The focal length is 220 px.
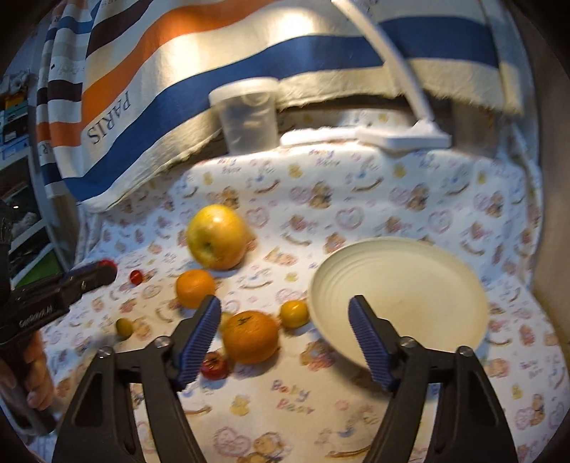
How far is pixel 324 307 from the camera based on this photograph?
0.688 feet

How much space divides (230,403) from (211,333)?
9.7 cm

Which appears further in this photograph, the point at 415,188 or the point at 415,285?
the point at 415,188

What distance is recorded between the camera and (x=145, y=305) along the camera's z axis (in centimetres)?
24.5

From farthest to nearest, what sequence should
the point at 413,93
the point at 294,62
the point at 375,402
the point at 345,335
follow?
the point at 294,62 → the point at 413,93 → the point at 345,335 → the point at 375,402

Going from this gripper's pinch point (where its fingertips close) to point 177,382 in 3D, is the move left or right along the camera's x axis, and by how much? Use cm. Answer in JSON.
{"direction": "left", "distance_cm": 3.8}

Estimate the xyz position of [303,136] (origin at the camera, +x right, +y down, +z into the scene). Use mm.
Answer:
(26, -151, 292)

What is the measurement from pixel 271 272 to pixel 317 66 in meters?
0.302

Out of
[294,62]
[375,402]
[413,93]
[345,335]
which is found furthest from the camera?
[294,62]

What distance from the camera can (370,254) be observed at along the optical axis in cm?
26.7

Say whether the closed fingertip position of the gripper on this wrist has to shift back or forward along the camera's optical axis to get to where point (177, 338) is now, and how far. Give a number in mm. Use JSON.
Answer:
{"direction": "back", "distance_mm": 57}

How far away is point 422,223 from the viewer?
25.5 cm

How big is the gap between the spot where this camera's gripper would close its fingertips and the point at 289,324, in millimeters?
77

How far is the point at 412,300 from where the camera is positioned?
7.77 inches

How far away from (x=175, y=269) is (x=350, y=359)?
0.292 meters

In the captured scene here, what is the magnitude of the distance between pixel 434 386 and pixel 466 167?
259 mm

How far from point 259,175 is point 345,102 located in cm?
20.5

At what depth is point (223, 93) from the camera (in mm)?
238

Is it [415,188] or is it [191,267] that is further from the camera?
[191,267]

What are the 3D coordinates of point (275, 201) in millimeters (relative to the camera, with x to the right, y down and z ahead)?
(-13, -53, 299)

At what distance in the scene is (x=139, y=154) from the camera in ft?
0.894

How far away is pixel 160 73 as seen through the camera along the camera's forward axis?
8.13 inches

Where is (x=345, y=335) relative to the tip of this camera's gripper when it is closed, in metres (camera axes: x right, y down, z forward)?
(0.054, 0.049, 0.050)

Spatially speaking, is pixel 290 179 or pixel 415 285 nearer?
pixel 415 285

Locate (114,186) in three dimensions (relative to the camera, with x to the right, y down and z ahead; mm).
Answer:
(-314, -99, 303)

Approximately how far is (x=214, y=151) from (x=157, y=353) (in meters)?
0.353

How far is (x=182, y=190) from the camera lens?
325 mm
